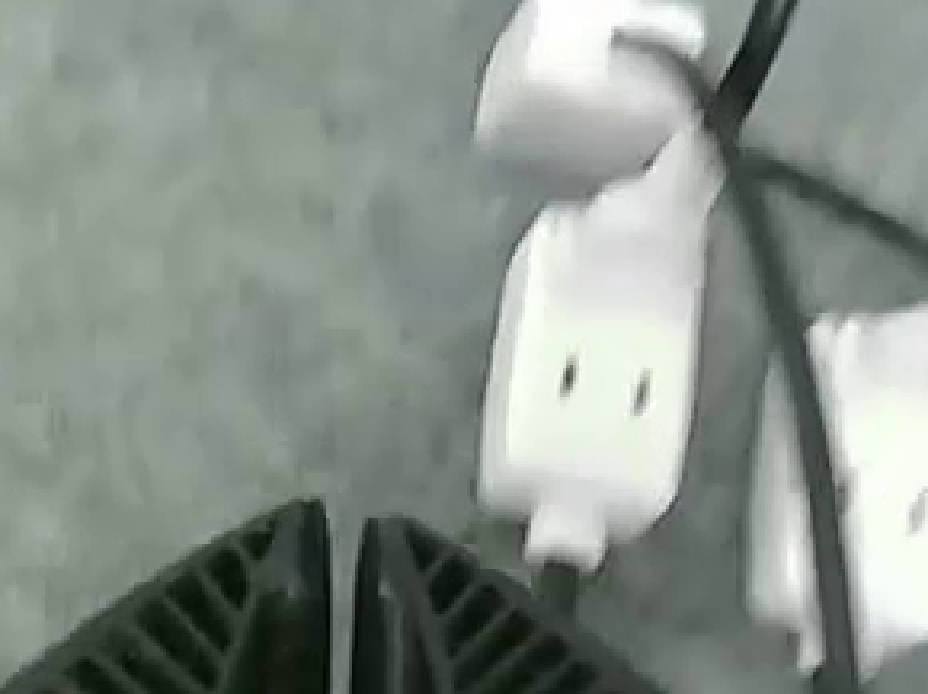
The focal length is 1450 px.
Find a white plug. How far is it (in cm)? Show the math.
Location: (596, 343)
Edges: (497, 335), (697, 360)
Span in the image = √((697 - 497)² + (360 - 335)²) = 202 px
Physical span ≈ 3.2 cm
Distance from the camera = focal length × physical span / span in the image = 1450 × 3.2 / 202 = 23.0 cm
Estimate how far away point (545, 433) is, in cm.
22.4
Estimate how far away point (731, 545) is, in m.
0.240
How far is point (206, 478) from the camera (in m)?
0.226
